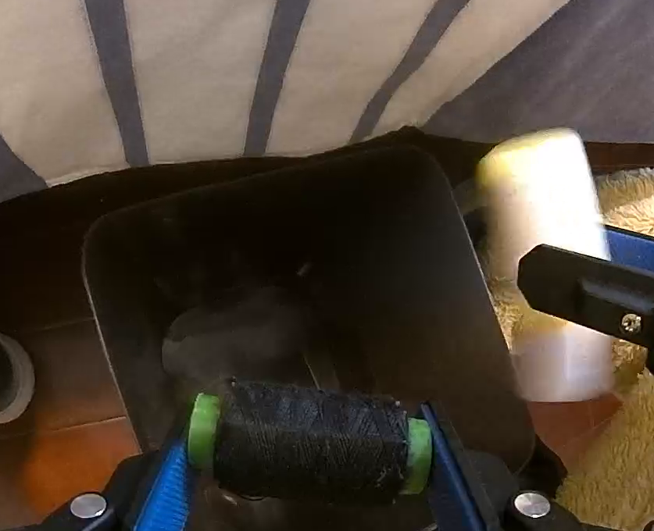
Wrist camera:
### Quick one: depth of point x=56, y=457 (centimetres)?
36.9

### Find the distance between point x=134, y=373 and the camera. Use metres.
0.201

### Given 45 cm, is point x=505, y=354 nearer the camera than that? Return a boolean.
True

